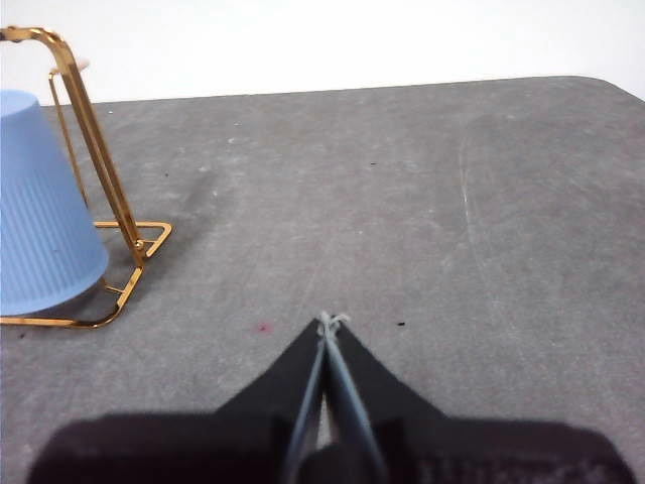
The distance between the lens and the cup at x=41, y=211 is 248 millimeters.
The distance from point x=196, y=310 to the cup at x=41, y=211 is 111 millimeters.
The distance between the lens and the rack at x=92, y=150 is 296 millimeters.
For point x=196, y=310 versus point x=223, y=214, the deeper object is point x=223, y=214.
The distance from the camera to point x=172, y=18 comes out to 669 millimeters.
From the camera's viewpoint, the closer of point x=559, y=195 and point x=296, y=274 is point x=296, y=274.
